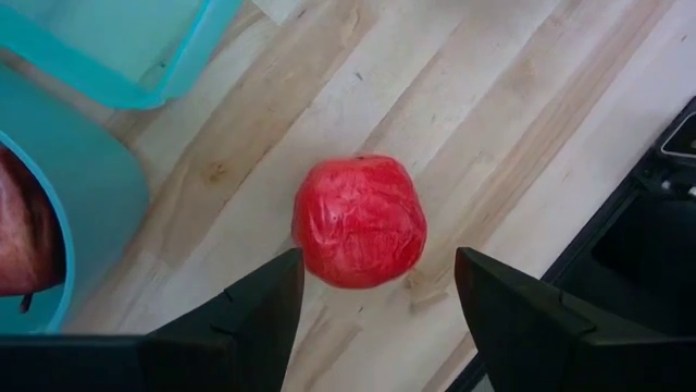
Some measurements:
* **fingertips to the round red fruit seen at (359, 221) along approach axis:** 6 cm
